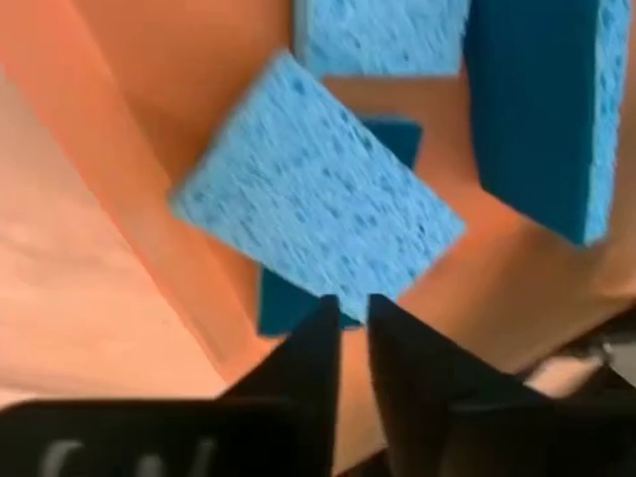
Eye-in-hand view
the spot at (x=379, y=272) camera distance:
174 mm
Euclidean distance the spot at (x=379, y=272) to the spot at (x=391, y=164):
44 mm
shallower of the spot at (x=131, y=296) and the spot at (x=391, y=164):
the spot at (x=391, y=164)
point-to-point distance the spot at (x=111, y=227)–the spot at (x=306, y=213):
78 mm
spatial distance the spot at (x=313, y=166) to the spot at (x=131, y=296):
100 mm
